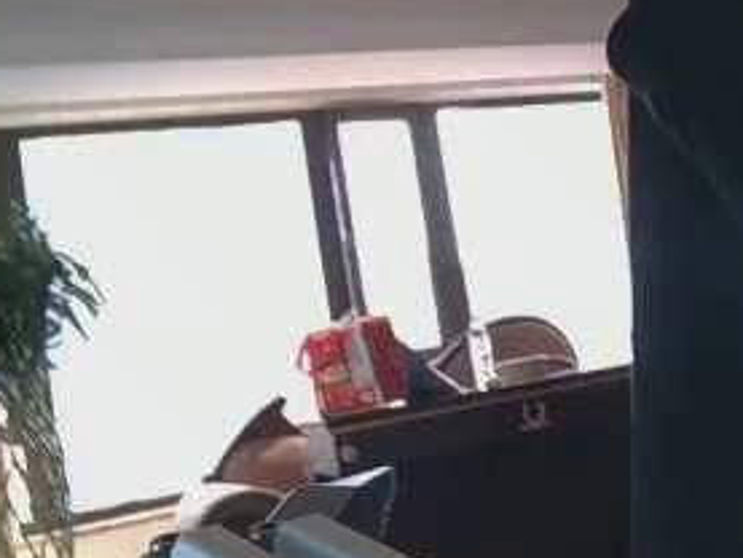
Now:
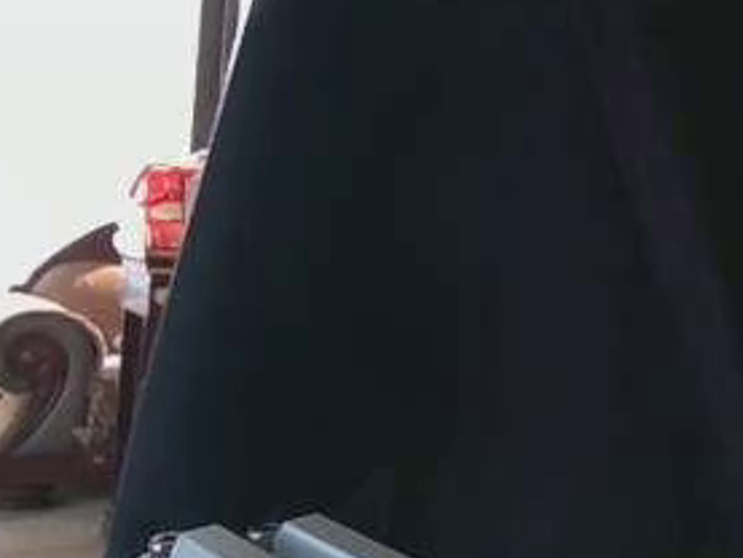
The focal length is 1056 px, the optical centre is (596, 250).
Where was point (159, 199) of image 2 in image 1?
[325, 364]
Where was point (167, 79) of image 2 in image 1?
[295, 252]
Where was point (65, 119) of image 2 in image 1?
[215, 313]
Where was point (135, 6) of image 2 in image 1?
[252, 194]
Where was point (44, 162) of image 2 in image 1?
[205, 357]
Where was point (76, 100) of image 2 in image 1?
[220, 293]
